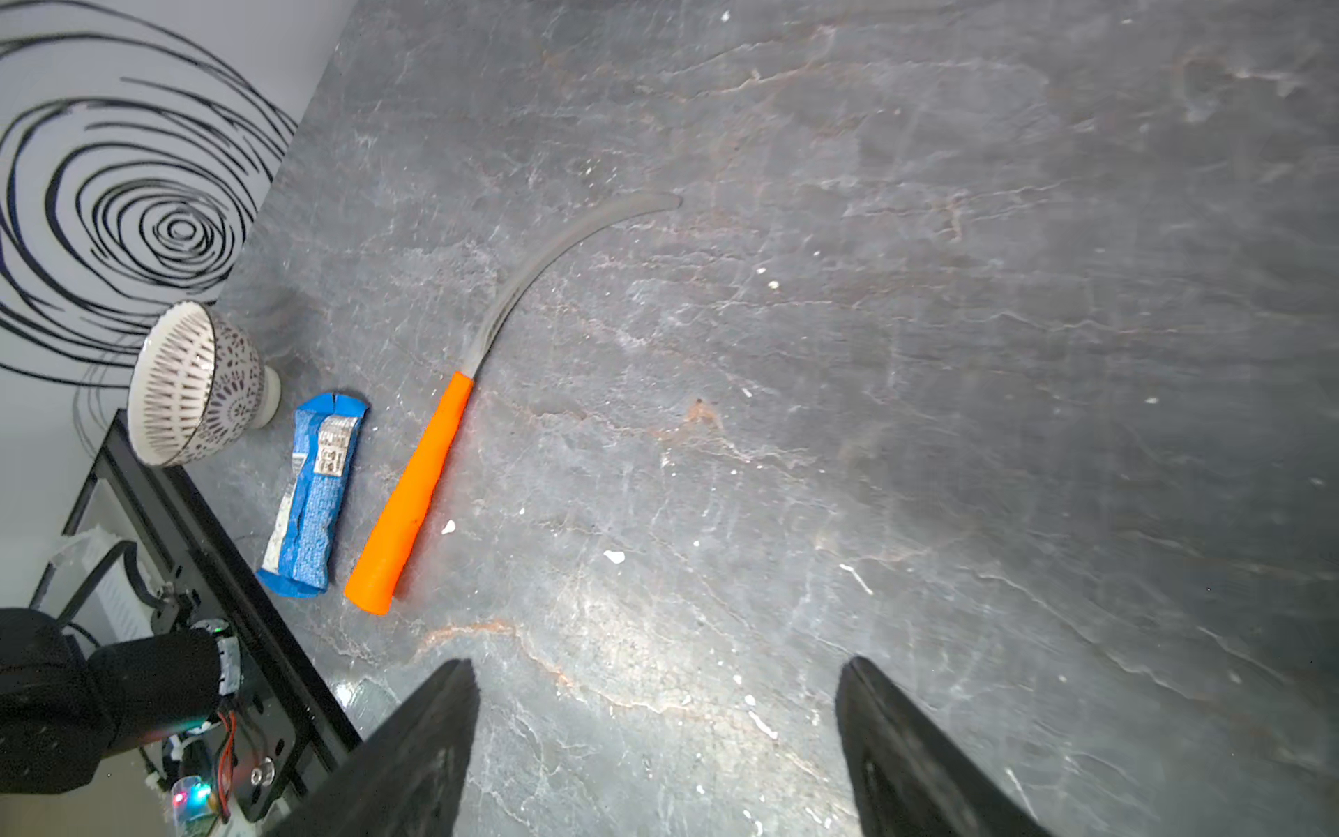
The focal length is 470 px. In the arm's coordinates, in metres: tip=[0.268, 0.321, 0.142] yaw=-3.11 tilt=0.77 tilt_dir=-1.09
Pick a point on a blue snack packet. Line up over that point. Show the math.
Blue snack packet: pixel (328, 420)
Where the gripper would land: (770, 600)
Error right in the image ≈ -0.297 m
Error up in the image ≈ 0.095 m
Image right, in the arm's axes = (cos(yaw), sin(yaw)) = (cos(-3.11), sin(-3.11)) = (-1.000, -0.032)
Image up, in the arm's axes = (-sin(yaw), cos(yaw)) = (0.032, -1.000)
Move = error right × image right + error up × image up = -0.297 × (-1.000, -0.032) + 0.095 × (0.032, -1.000) = (0.300, -0.085) m
New position = tip + move = (0.268, 0.321) + (0.300, -0.085) = (0.568, 0.236) m
Distance to move = √(0.300² + (-0.085)²) = 0.312 m
Lined up before moving (within 0.02 m)? 0.312 ≥ 0.02, so no
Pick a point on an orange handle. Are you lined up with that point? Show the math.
Orange handle: pixel (369, 588)
Where the gripper would land: (770, 600)
Error right in the image ≈ -0.231 m
Error up in the image ≈ -0.006 m (measured parallel to the ground, though from here the point appears above the landing spot)
Image right, in the arm's axes = (cos(yaw), sin(yaw)) = (cos(-3.11), sin(-3.11)) = (-1.000, -0.032)
Image up, in the arm's axes = (-sin(yaw), cos(yaw)) = (0.032, -1.000)
Move = error right × image right + error up × image up = -0.231 × (-1.000, -0.032) + (-0.006) × (0.032, -1.000) = (0.231, 0.013) m
New position = tip + move = (0.268, 0.321) + (0.231, 0.013) = (0.499, 0.334) m
Distance to move = √(0.231² + 0.013²) = 0.231 m
Lined up (within 0.02 m)? 0.231 ≥ 0.02, so no
